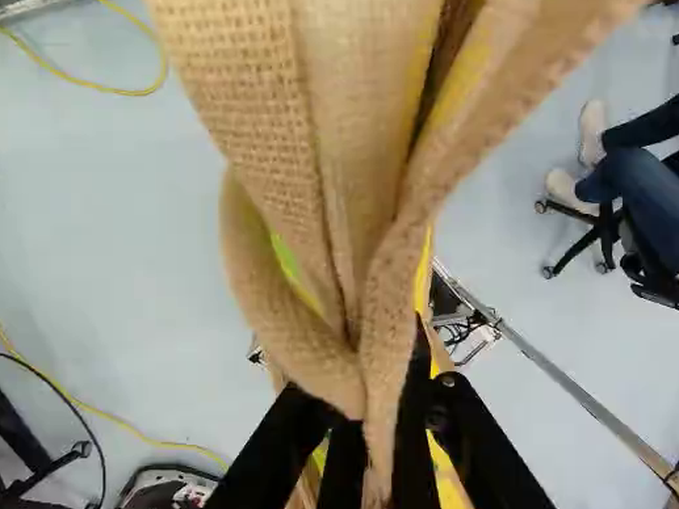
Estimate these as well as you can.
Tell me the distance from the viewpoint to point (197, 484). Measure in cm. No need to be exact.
152 cm

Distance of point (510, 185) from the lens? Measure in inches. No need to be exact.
52 in

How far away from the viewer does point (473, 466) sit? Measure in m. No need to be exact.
0.10 m

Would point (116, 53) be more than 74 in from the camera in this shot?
no

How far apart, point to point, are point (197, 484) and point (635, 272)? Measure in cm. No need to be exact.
203 cm

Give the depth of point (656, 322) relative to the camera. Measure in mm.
1675 mm

